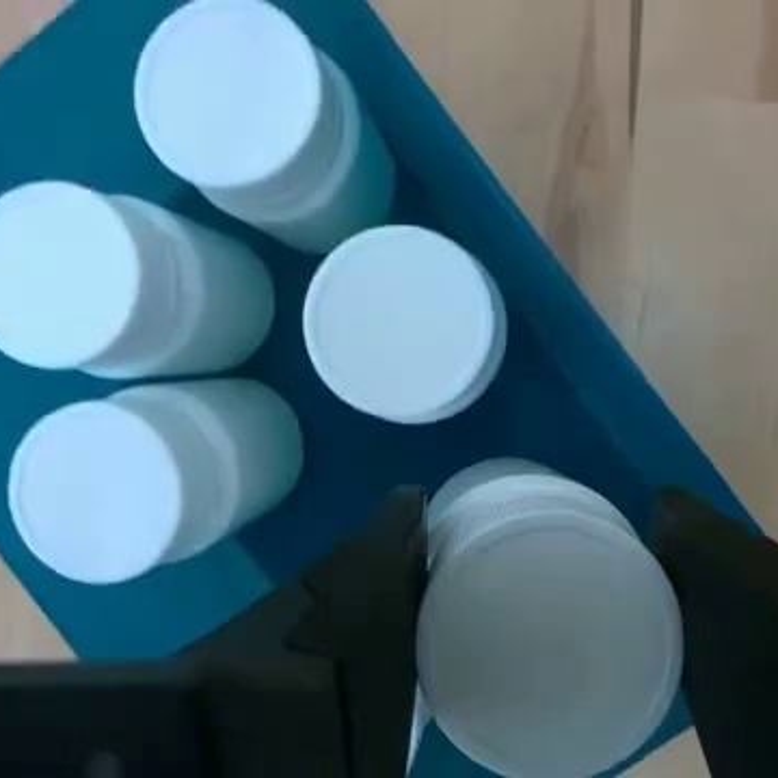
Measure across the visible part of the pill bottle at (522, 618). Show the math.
True size ≈ 3.3 cm
Edge pixels: (418, 618), (681, 618)
Size in pixels = 681 - 418 = 263 px
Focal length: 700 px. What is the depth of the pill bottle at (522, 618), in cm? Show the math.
Depth = focal length * true size / size in pixels = 700 * 3.3 / 263 = 8.8 cm
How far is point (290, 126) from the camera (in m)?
0.13
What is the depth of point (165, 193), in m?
0.15
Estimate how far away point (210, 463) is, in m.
0.14
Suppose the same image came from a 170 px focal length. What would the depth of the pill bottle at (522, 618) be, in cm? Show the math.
Depth = focal length * true size / size in pixels = 170 * 3.3 / 263 = 2.1 cm
